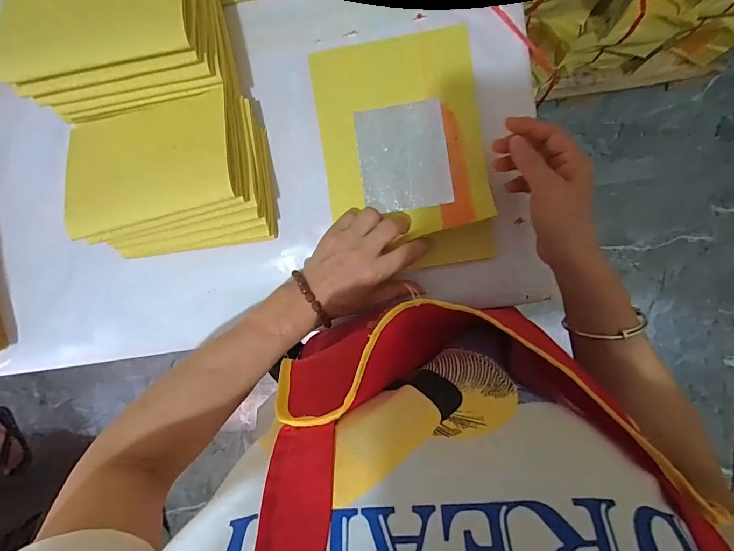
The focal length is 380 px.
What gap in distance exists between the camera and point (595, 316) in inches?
11.90

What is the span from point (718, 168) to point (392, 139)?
1.33 metres

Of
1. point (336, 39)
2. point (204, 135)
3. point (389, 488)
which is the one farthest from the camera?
point (336, 39)

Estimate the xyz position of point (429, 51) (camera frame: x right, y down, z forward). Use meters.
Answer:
(0.061, -0.219, 0.375)

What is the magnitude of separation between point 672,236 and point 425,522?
1463 millimetres

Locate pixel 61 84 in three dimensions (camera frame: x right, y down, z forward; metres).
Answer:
(-0.251, -0.157, 0.315)

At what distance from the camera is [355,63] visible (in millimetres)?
375

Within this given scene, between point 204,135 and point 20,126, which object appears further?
point 20,126

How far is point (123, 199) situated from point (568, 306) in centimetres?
39.9

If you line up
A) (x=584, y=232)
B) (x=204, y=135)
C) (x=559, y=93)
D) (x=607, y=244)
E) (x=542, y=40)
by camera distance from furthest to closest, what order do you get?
(x=607, y=244) → (x=559, y=93) → (x=542, y=40) → (x=204, y=135) → (x=584, y=232)

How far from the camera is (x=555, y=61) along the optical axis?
0.89 meters

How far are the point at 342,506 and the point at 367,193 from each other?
0.30m

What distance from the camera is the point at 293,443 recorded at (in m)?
0.16

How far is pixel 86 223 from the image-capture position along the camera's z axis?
340 mm

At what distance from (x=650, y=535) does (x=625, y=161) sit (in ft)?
4.49

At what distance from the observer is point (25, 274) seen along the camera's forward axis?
1.396 ft

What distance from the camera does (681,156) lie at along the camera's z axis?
46.51 inches

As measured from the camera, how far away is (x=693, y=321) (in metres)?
1.27

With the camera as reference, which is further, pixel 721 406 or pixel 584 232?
pixel 721 406

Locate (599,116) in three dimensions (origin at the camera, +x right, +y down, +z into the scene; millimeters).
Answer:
(758, -518, 1247)

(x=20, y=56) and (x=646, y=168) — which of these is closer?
(x=20, y=56)

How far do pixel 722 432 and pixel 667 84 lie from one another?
3.838 ft

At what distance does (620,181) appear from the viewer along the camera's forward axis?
1.20 metres
